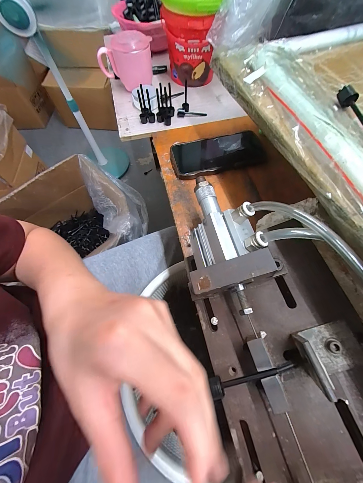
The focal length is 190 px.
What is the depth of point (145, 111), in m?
0.370
